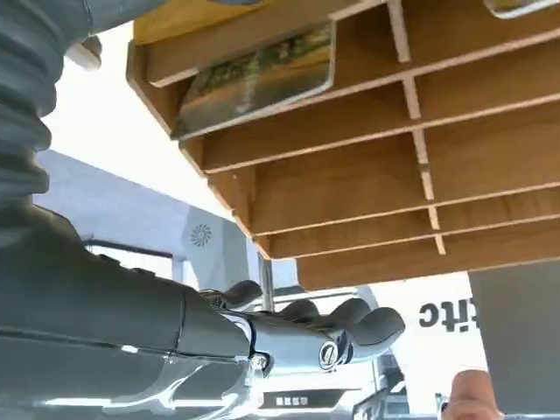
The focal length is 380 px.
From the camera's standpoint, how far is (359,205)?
19.8 centimetres

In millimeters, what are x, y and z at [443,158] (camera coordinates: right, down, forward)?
(84, -26, 189)

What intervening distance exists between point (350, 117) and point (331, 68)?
0.060 meters

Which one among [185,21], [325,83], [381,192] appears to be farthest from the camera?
[381,192]

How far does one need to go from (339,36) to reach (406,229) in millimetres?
111

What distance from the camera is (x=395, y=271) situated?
0.234m

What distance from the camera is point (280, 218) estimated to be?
0.700 ft

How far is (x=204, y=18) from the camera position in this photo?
142 mm

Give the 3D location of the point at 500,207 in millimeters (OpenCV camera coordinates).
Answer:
(116, -1, 191)

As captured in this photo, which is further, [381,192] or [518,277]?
[518,277]

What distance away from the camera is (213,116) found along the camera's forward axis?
11.5 cm

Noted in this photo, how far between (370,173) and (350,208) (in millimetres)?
22

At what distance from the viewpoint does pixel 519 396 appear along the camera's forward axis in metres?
0.300

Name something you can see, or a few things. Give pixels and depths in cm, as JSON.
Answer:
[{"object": "rack", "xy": [458, 174], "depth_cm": 18.3}]

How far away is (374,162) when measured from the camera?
0.663ft

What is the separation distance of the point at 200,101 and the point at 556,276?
35.7cm

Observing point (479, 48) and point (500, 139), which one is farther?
point (500, 139)

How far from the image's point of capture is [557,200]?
181 millimetres
